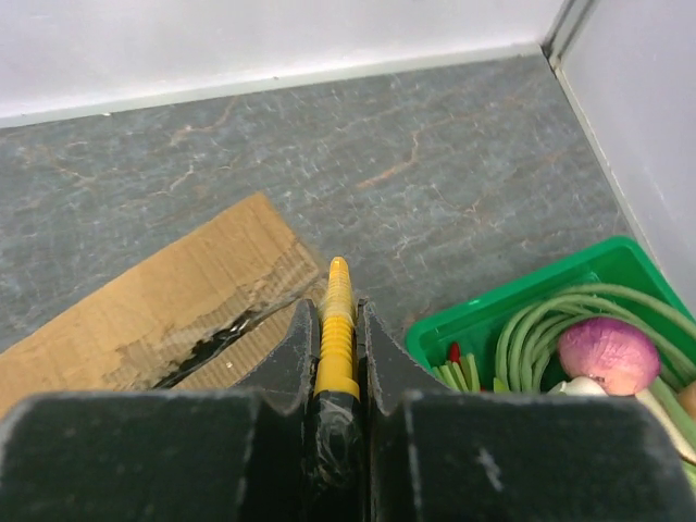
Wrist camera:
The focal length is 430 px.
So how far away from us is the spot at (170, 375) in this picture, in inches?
9.6 inches

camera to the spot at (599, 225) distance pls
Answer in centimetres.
47.8 centimetres

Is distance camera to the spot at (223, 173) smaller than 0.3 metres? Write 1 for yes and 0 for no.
0

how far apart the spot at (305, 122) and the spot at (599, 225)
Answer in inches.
14.5 inches

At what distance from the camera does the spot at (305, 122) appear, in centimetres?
53.3 centimetres

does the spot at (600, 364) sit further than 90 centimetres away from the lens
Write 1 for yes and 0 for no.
0

